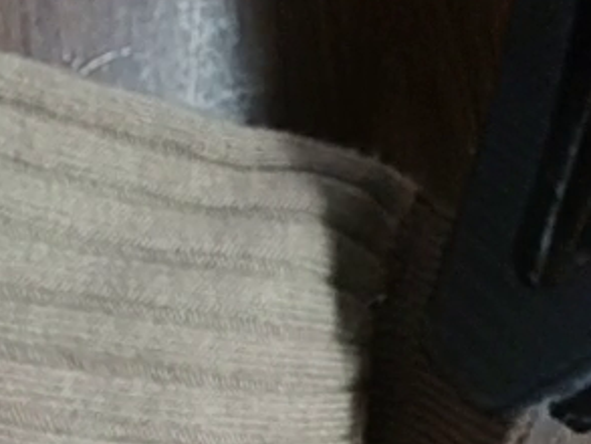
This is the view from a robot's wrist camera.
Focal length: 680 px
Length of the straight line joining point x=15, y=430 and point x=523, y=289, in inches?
2 in
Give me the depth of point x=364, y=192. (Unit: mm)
93 mm
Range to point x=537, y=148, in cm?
7 cm
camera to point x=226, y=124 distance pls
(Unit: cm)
8 cm
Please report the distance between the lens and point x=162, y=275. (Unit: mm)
81 mm
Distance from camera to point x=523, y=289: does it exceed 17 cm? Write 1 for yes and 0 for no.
0
